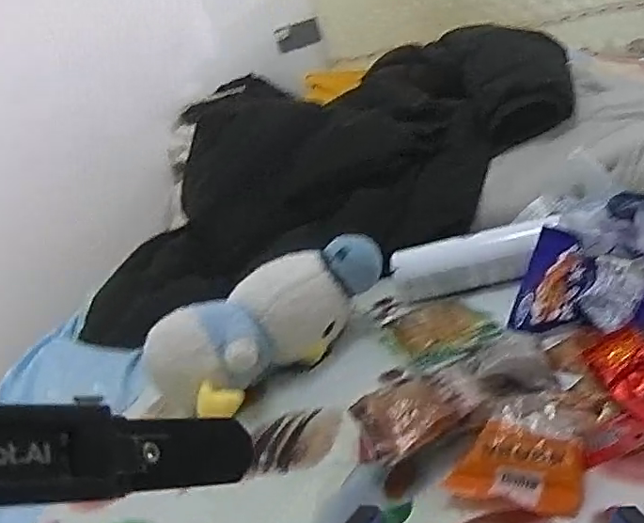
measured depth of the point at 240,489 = 0.6 metres
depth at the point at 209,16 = 2.4 metres
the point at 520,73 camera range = 0.9 metres
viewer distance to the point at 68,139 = 1.8 metres
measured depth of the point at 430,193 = 0.9 metres
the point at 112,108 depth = 2.0 metres
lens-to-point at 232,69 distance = 2.5 metres
